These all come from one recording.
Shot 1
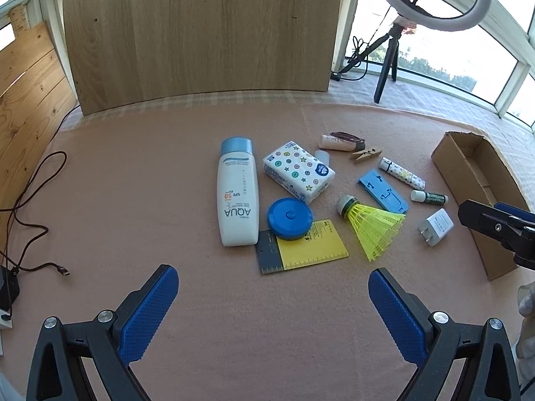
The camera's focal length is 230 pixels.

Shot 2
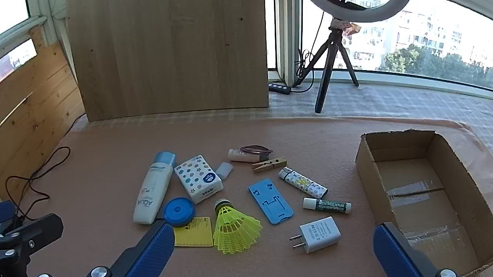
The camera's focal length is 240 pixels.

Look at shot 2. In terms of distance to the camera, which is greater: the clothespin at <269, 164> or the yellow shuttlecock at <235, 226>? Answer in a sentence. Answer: The clothespin lies farther out.
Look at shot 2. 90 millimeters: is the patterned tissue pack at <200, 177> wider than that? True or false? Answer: False
